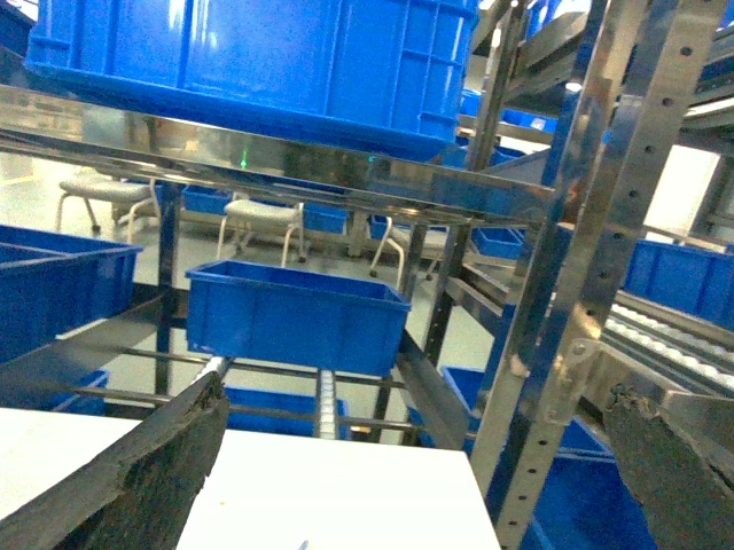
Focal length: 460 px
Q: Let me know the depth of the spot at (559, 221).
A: About 504 millimetres.
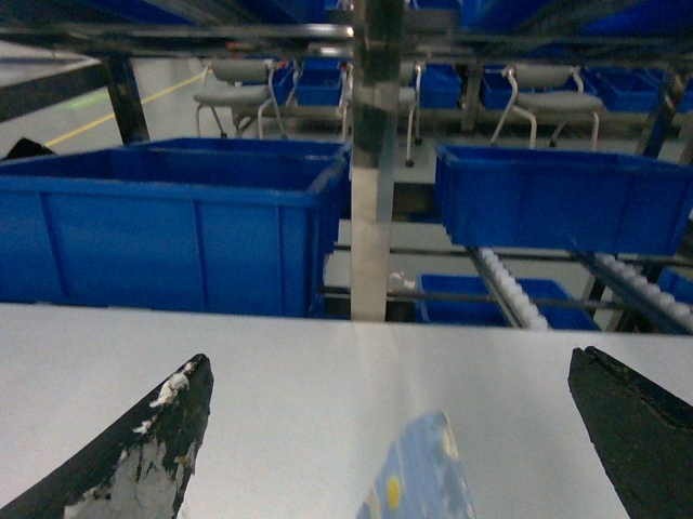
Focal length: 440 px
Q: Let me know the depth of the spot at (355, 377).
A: About 415 millimetres.
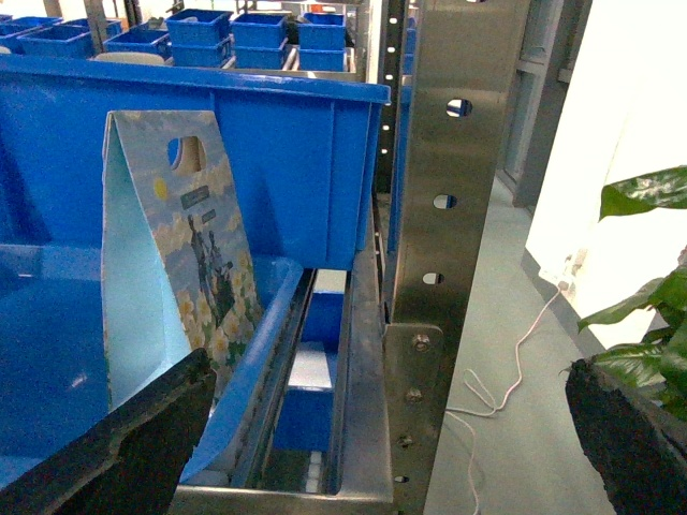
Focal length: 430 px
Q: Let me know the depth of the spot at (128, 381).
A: About 223 millimetres.
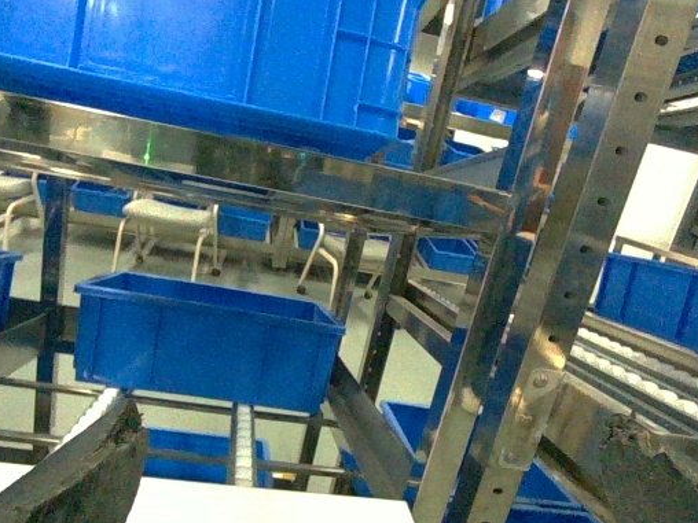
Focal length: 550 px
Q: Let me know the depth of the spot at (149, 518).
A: About 489 millimetres.
